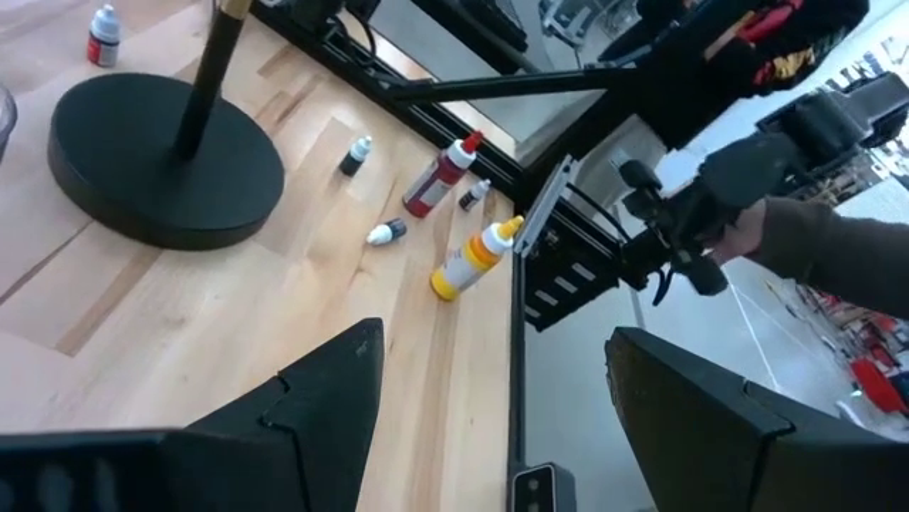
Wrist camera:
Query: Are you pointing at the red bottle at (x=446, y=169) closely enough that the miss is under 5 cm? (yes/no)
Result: yes
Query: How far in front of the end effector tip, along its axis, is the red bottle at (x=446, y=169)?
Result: 38 cm ahead.
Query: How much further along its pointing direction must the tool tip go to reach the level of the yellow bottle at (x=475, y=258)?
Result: 31 cm ahead.
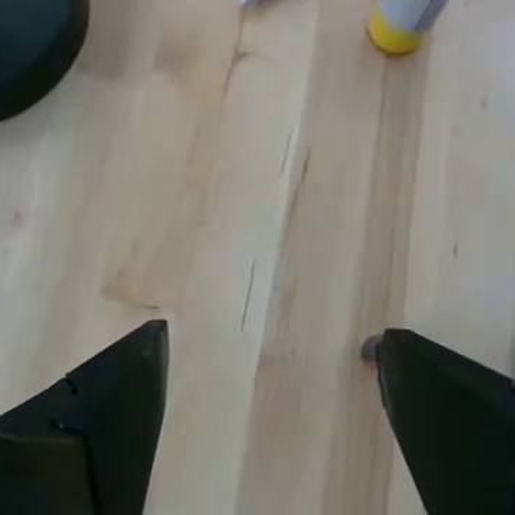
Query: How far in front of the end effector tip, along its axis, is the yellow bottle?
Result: 19 cm ahead.
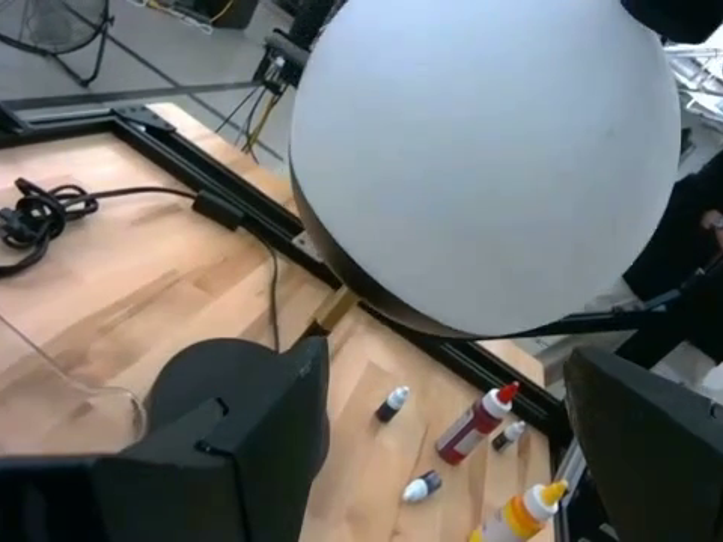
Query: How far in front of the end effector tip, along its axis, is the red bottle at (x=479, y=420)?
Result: 32 cm ahead.
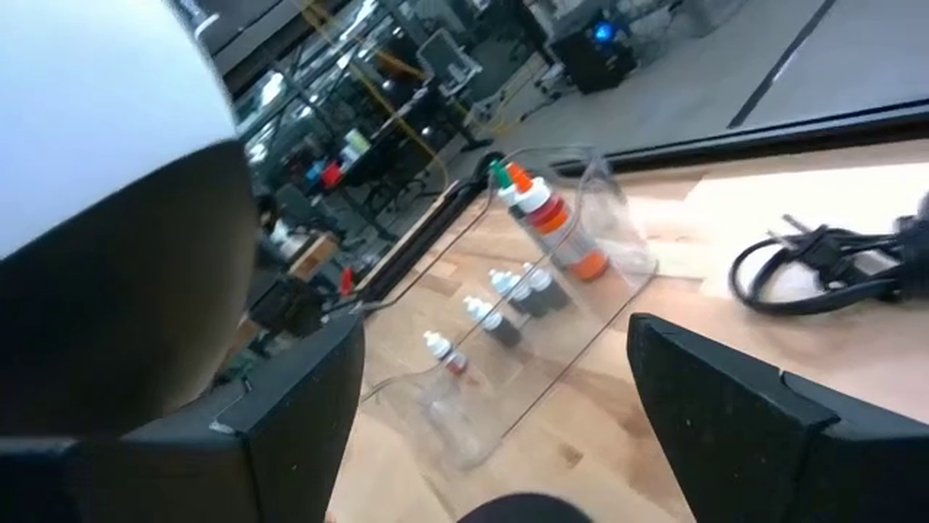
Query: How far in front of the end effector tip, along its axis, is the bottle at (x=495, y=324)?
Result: 24 cm ahead.
